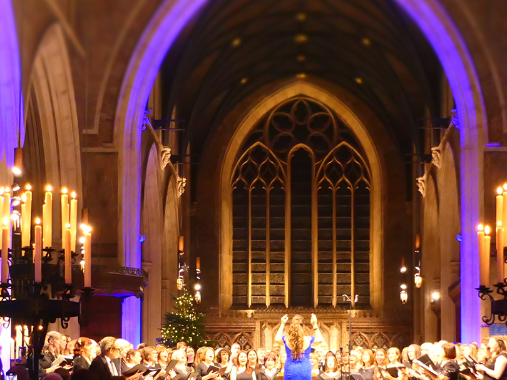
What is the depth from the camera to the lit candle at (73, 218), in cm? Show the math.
Opposite edges: (73, 191), (73, 246)
Real size across the line of sight ≈ 43.0 cm
Apparent size = 246 − 191 = 55 px
Focal length ≈ 1010 px
Distance from the camera = focal length × real size / apparent size = 1010 × 43.0 / 55 = 789.6 cm
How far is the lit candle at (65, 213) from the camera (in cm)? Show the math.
Opposite edges: (64, 186), (64, 235)
Real size across the line of sight ≈ 37.8 cm
Apparent size = 235 − 186 = 49 px
Distance from the camera = focal length × real size / apparent size = 1010 × 37.8 / 49 = 779.1 cm
